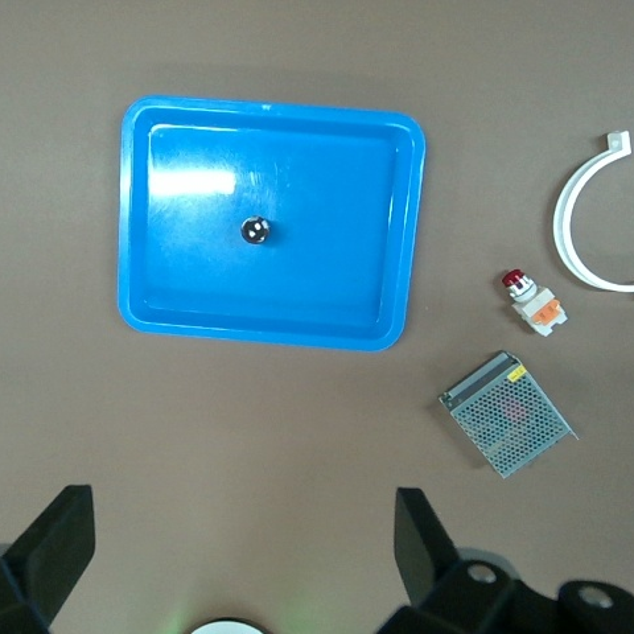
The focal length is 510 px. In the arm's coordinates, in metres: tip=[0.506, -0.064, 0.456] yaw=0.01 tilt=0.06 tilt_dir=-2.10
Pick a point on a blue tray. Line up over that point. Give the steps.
Blue tray: pixel (272, 330)
Going straight down, the gripper lands at: (280, 319)
Offset right in the image ≈ -0.009 m
Offset up in the image ≈ -0.010 m
Image right, in the arm's axes = (cos(yaw), sin(yaw)) = (cos(0.01), sin(0.01)) = (1.000, 0.010)
Image up, in the arm's axes = (-sin(yaw), cos(yaw)) = (-0.010, 1.000)
Move = offset right · image right + offset up · image up = -0.009 · (1.000, 0.010) + (-0.010) · (-0.010, 1.000) = (-0.009, -0.010) m
New position = tip + move = (0.506, -0.064) + (-0.009, -0.010) = (0.497, -0.074) m
Length of the move = √((-0.009)² + (-0.010)²) = 0.013 m
Lined up already (within 0.02 m)? 0.013 < 0.02, so yes
